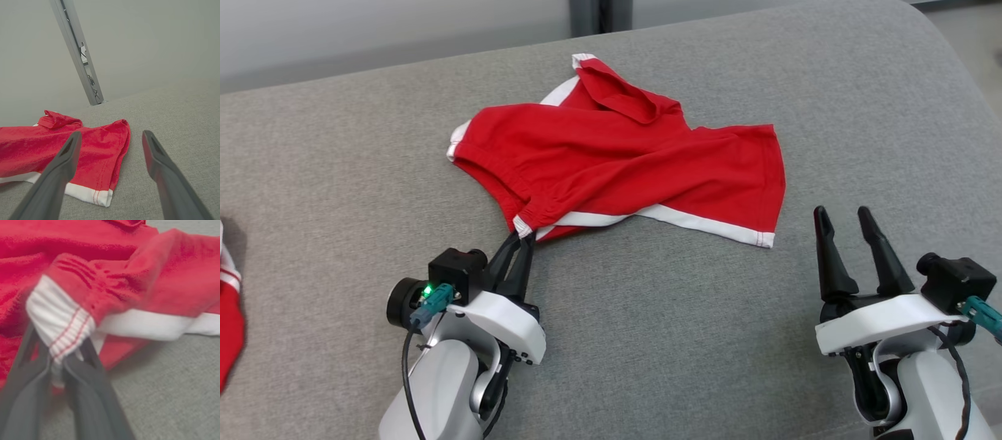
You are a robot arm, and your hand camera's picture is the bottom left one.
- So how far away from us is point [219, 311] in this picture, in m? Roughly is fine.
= 0.22
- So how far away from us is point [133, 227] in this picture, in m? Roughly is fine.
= 0.25
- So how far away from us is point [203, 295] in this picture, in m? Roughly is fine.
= 0.20
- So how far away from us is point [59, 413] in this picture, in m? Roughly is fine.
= 0.14
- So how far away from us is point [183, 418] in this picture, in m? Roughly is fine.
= 0.16
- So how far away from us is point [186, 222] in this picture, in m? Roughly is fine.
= 0.37
